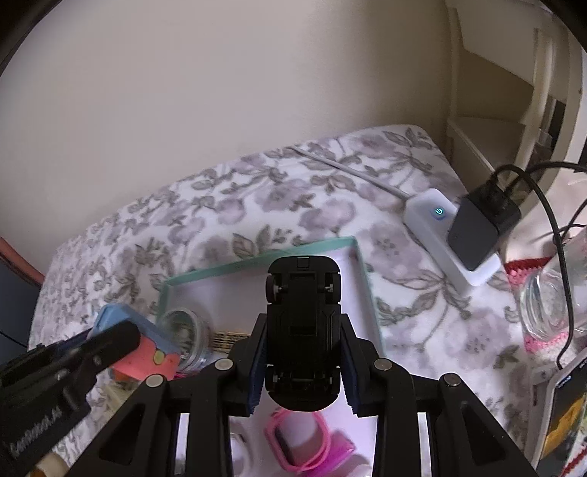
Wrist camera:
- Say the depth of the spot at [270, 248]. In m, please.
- 0.275 m
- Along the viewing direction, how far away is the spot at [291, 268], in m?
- 0.108 m
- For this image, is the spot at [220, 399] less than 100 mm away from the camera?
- Yes
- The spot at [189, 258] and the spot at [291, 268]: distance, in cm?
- 24.3 cm
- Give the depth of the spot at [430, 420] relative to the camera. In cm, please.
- 5.4 cm
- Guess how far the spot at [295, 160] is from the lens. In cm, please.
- 36.3 cm
